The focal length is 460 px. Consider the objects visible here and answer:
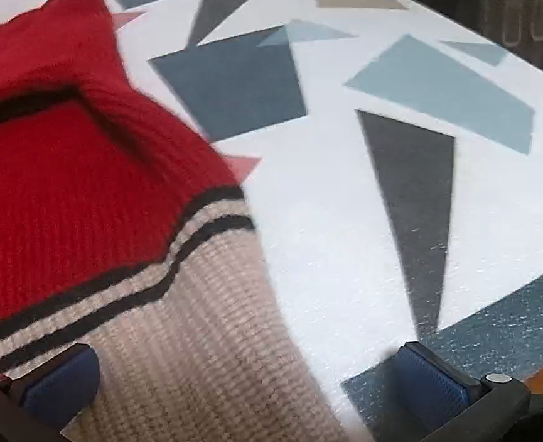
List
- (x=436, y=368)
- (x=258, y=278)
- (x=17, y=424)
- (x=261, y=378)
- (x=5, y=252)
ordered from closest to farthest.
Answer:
(x=17, y=424) → (x=436, y=368) → (x=261, y=378) → (x=258, y=278) → (x=5, y=252)

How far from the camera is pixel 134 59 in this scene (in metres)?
0.365

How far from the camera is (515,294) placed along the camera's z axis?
0.179 metres

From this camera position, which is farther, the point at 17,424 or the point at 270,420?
the point at 270,420

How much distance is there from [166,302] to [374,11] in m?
0.358

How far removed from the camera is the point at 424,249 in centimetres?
19.9

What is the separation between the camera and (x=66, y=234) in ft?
0.649

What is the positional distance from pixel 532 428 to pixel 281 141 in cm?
20.9

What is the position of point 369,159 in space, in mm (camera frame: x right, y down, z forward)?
(52, -33, 247)

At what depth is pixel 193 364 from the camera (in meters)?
0.145

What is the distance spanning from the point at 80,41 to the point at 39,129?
0.337 feet

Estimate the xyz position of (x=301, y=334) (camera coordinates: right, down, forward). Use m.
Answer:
(0.011, 0.042, 0.174)

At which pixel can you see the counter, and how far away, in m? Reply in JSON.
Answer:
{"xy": [457, 190], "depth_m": 0.226}

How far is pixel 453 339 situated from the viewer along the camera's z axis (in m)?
0.167

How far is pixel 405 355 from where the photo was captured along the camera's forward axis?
0.127 metres

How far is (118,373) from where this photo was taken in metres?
0.147

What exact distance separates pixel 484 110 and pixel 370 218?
0.438 ft

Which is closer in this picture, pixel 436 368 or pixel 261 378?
pixel 436 368
